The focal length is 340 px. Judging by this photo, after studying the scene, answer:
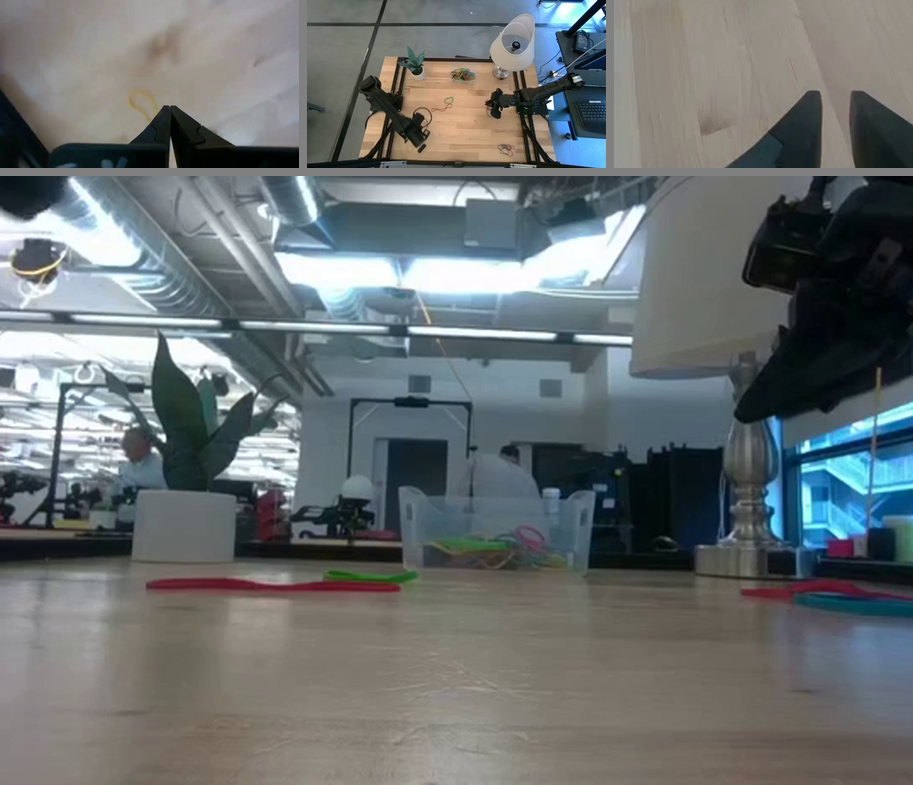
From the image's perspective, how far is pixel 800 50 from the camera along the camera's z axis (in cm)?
24.7

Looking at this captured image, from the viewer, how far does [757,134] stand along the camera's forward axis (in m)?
0.23

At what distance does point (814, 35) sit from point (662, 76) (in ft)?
0.40

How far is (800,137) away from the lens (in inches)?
2.90

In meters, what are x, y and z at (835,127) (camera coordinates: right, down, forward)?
(0.048, 0.028, 0.219)

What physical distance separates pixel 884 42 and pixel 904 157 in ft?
0.59

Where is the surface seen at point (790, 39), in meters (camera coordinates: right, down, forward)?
(0.021, -0.034, 0.252)

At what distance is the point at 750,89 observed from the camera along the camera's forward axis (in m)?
0.25

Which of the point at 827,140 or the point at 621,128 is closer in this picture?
the point at 827,140

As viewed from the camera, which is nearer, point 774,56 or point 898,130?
point 898,130

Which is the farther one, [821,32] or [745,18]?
[745,18]

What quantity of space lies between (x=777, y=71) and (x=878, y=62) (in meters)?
0.07

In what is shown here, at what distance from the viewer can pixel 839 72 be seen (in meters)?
0.23

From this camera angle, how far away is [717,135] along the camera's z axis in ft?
0.79

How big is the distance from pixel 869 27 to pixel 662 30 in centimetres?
16.9

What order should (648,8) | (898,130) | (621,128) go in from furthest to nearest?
(648,8) → (621,128) → (898,130)

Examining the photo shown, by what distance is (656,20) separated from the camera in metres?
0.30

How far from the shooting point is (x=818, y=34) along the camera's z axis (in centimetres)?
24.8

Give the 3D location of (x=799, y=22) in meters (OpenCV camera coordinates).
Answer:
(0.028, -0.048, 0.256)

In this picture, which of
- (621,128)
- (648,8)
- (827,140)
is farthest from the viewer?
(648,8)

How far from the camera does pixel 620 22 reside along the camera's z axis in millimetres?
306

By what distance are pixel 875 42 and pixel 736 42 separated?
4.19 inches

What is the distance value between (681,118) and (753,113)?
0.06 m
